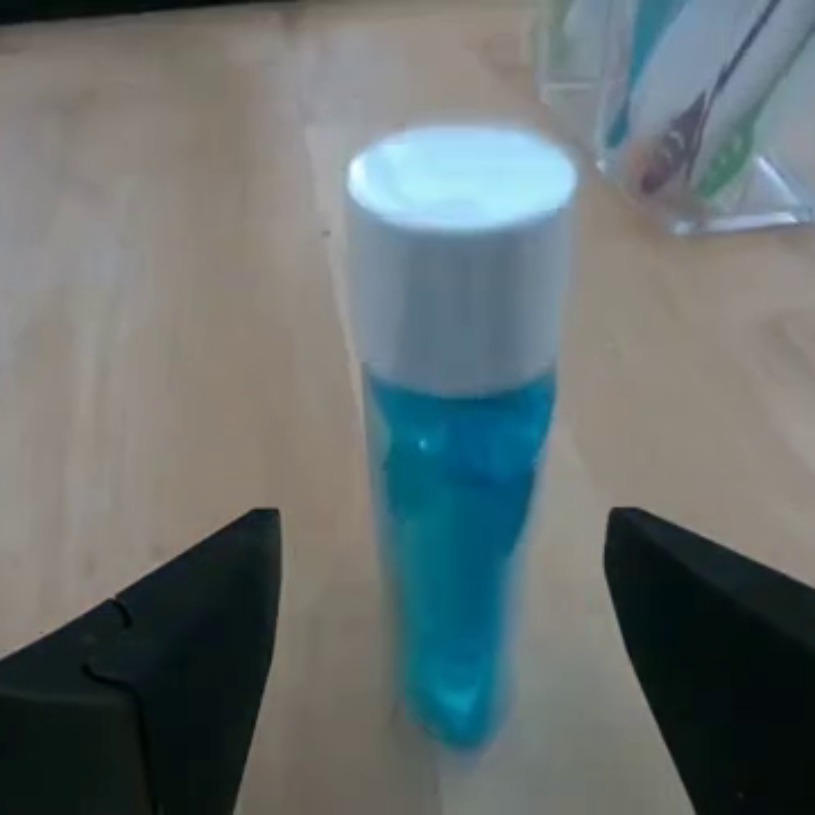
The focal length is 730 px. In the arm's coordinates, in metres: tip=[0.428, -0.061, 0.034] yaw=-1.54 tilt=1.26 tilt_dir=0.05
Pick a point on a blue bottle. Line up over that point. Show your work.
Blue bottle: at (453, 431)
Spot straight below the gripper: (442, 535)
Error right in the picture ≈ 0.000 m
Error up in the picture ≈ -0.015 m (as if seen from straight overhead; perspective puts the point's pixel above the landing spot)
Picture right, in the arm's axes = (cos(yaw), sin(yaw)) = (cos(-1.54), sin(-1.54)) = (0.031, -1.000)
Picture up, in the arm's axes = (-sin(yaw), cos(yaw)) = (1.000, 0.031)
Move = error right · picture right + error up · picture up = 0.000 · (0.031, -1.000) + (-0.015) · (1.000, 0.031) = (-0.015, 0.000) m
New position = tip + move = (0.428, -0.061) + (-0.015, 0.000) = (0.413, -0.061) m
Distance to move = √((-0.015)² + 0.000²) = 0.015 m
Lined up already (within 0.02 m)? 0.015 < 0.02, so yes
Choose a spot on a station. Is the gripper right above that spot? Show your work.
Station: at (727, 103)
Spot straight below the gripper: (442, 535)
Error right in the picture ≈ 0.093 m
Error up in the picture ≈ 0.146 m
Picture right, in the arm's axes = (cos(yaw), sin(yaw)) = (cos(-1.54), sin(-1.54)) = (0.031, -1.000)
Picture up, in the arm's axes = (-sin(yaw), cos(yaw)) = (1.000, 0.031)
Move = error right · picture right + error up · picture up = 0.093 · (0.031, -1.000) + 0.146 · (1.000, 0.031) = (0.149, -0.088) m
New position = tip + move = (0.428, -0.061) + (0.149, -0.088) = (0.577, -0.149) m
Distance to move = √(0.149² + (-0.088)²) = 0.173 m
Lined up (within 0.02 m)? 0.173 ≥ 0.02, so no
